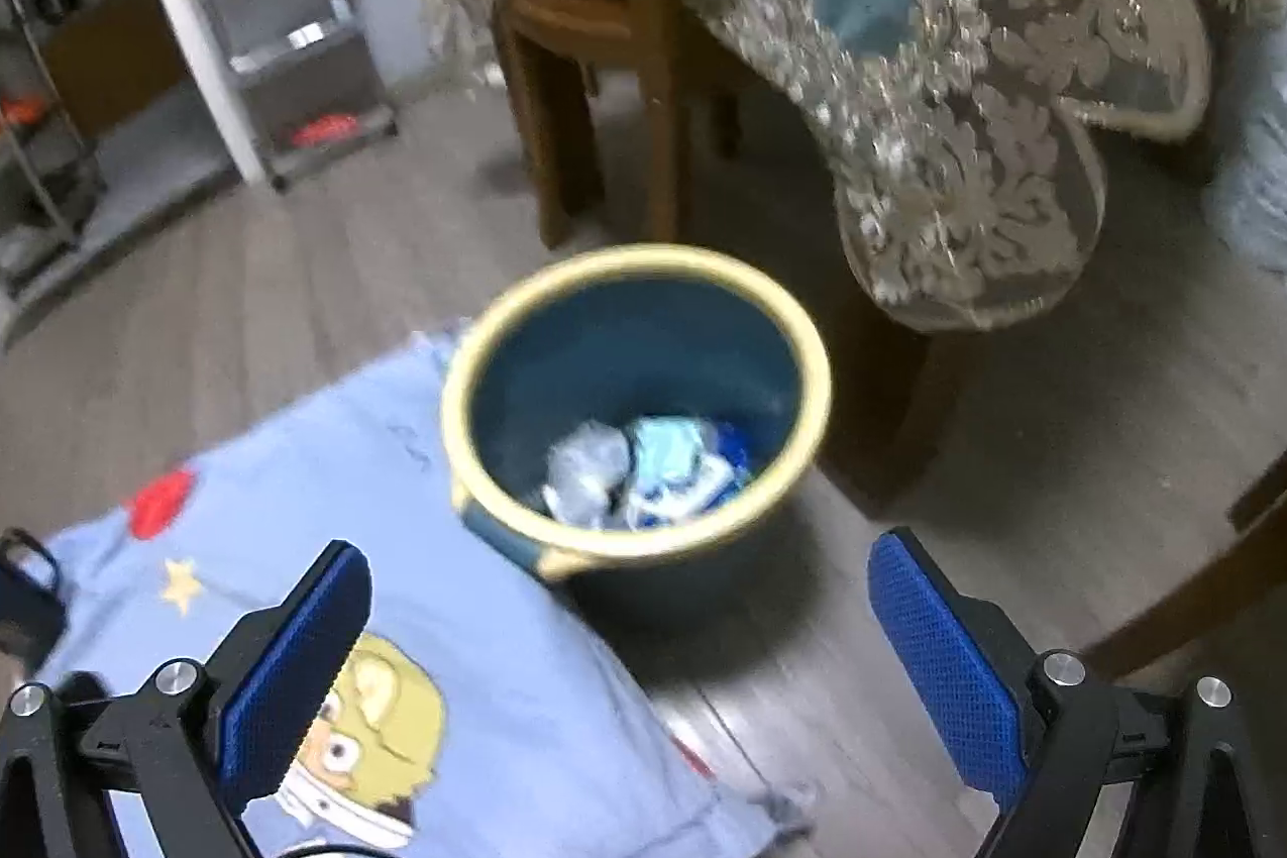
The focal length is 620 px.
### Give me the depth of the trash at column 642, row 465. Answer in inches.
around 21.8 in

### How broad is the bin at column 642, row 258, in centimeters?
around 25.7 cm

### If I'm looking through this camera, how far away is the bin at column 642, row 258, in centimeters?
around 49.0 cm

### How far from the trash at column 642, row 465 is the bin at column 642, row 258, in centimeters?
around 18.5 cm

